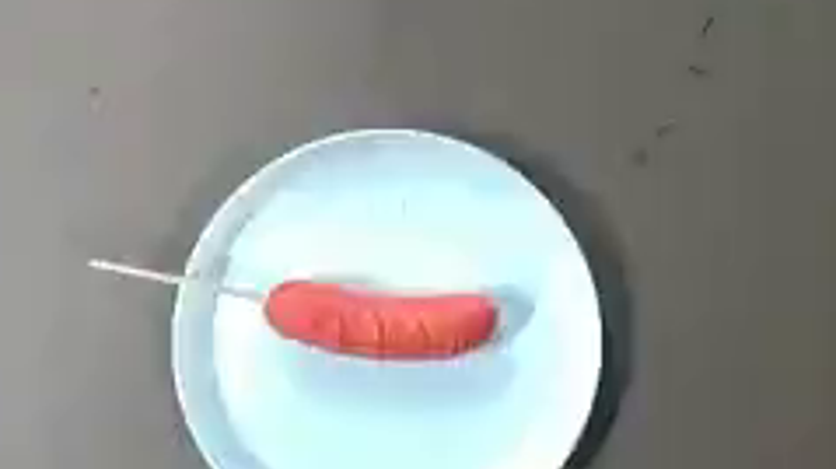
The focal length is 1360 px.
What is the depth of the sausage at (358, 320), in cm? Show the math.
Actual size ≈ 9.6 cm
Endpoints: (266, 313), (493, 332)
Apparent size = √((493 − 266)² + (332 − 313)²) = 228 px
Depth = focal length × actual size / apparent size = 1360 × 9.6 / 228 = 57.3 cm
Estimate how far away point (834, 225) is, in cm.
58.4
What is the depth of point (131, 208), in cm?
59.6
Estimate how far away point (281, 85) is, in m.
0.585
